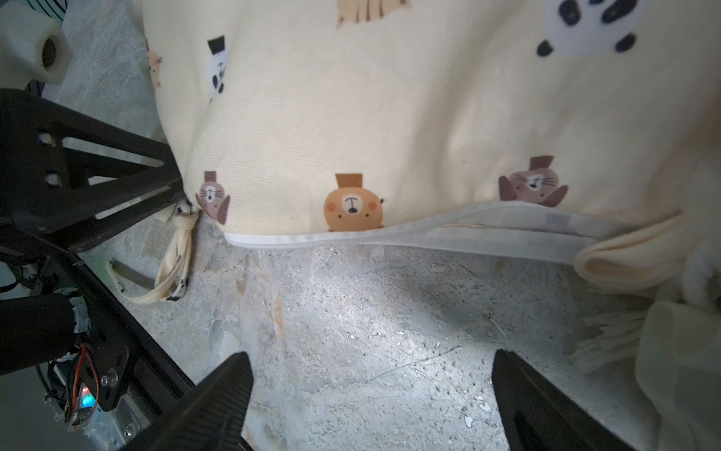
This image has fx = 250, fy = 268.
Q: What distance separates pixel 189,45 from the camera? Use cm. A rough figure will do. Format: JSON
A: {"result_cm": 15}
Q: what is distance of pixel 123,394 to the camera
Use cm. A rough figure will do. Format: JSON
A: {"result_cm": 25}
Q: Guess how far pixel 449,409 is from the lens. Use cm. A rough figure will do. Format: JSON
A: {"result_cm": 15}
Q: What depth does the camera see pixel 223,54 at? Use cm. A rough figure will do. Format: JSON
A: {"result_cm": 13}
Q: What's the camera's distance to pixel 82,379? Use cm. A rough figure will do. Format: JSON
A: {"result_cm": 25}
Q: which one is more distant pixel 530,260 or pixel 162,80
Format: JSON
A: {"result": "pixel 162,80"}
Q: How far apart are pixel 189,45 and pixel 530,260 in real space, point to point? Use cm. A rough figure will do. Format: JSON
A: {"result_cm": 22}
